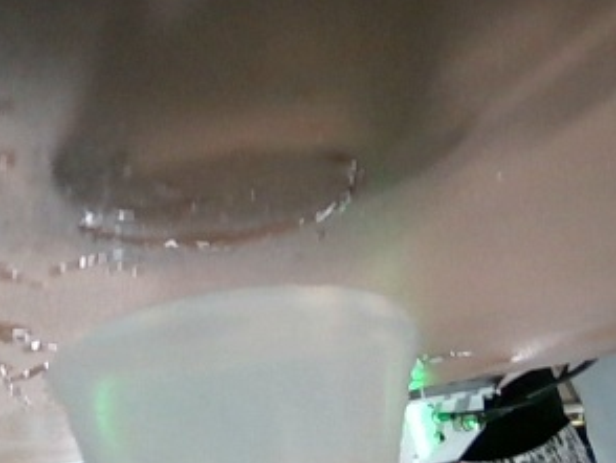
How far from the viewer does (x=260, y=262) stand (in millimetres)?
207

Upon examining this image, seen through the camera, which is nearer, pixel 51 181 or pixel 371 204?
pixel 51 181

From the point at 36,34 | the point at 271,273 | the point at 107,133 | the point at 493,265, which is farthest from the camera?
the point at 493,265

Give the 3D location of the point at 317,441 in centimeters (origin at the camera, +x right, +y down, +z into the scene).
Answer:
(0.1, 3.0, 11.5)

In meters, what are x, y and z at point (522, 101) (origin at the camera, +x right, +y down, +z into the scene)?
(0.034, -0.021, 0.129)

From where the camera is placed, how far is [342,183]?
155 millimetres

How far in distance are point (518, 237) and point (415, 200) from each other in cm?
7.1

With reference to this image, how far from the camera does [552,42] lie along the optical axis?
110 mm

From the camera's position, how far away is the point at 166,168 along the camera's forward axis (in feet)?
0.430

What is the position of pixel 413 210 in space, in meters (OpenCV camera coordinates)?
(0.024, -0.005, 0.184)

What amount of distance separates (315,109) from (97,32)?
0.129 ft

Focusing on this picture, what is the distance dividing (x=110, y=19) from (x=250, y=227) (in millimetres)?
91

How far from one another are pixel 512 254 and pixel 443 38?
170 millimetres

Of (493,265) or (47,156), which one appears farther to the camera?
(493,265)

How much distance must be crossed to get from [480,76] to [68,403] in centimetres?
8.0

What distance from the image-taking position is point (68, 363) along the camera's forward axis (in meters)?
0.125

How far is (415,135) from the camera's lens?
0.136m

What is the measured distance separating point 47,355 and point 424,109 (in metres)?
0.207

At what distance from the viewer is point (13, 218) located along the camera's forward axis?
0.142 metres

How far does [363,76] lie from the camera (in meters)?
0.110

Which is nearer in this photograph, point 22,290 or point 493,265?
point 22,290

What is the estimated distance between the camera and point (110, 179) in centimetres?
13.1

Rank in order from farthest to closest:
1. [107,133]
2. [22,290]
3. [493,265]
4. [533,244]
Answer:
[493,265]
[533,244]
[22,290]
[107,133]
